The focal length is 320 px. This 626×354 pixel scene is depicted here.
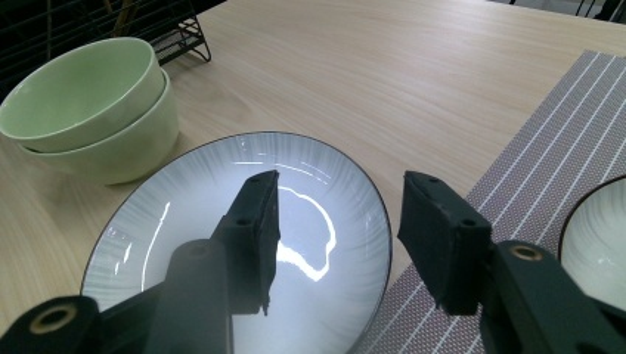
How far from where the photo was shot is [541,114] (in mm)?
274

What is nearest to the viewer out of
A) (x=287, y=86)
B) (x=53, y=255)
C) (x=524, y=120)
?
(x=53, y=255)

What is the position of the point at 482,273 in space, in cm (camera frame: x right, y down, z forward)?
(3.8, 2.2, 7.1)

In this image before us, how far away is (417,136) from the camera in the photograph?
0.907 feet

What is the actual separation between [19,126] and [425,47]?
1.283 feet

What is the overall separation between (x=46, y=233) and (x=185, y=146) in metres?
0.131

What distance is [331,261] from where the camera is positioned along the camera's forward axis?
19.5 centimetres

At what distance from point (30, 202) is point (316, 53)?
1.079ft

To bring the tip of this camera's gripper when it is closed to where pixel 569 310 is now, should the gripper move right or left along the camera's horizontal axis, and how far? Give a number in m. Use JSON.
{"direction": "right", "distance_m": 0.032}

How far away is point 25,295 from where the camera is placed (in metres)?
0.227

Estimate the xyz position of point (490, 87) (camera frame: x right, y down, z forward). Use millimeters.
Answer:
(171, -84, 305)

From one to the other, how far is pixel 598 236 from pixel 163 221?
0.274 m

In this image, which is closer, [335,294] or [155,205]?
[335,294]

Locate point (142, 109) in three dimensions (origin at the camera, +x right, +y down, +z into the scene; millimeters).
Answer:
(-126, -49, 237)

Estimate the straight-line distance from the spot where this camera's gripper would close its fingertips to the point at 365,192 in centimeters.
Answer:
9.1

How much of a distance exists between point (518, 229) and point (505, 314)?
0.174 meters

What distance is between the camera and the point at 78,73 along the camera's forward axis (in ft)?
0.941

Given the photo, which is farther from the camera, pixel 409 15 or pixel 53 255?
pixel 409 15

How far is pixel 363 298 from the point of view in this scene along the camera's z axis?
16.3 centimetres

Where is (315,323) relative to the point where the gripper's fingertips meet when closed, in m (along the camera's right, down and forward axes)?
(-0.007, 0.073, 0.060)

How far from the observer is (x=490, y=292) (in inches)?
2.64

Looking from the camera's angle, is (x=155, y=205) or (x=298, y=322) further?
(x=155, y=205)

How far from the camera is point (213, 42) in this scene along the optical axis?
0.449 meters

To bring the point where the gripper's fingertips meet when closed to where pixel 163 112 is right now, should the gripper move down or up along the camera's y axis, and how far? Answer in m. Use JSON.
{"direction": "up", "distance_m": 0.057}

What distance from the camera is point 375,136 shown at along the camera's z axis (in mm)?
283

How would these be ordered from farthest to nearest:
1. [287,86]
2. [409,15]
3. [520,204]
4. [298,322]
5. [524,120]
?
[409,15] → [287,86] → [524,120] → [520,204] → [298,322]

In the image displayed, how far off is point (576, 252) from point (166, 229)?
255 mm
